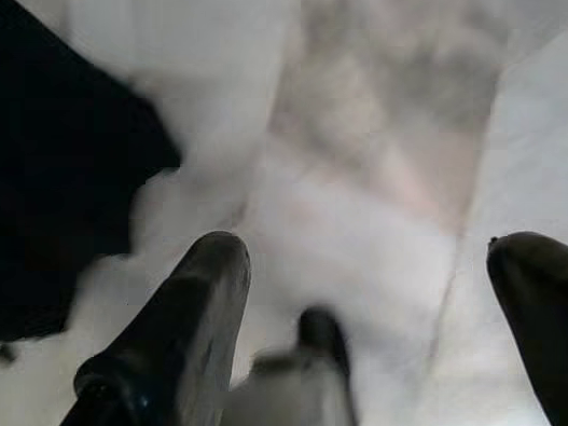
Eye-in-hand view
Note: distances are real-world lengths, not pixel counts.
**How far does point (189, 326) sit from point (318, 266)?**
approx. 552 millimeters

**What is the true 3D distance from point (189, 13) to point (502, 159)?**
approx. 547 millimeters

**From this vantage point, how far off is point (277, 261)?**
approx. 627 millimeters

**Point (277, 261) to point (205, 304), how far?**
approx. 559 millimeters

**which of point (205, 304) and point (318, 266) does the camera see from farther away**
point (318, 266)

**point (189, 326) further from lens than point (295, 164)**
no

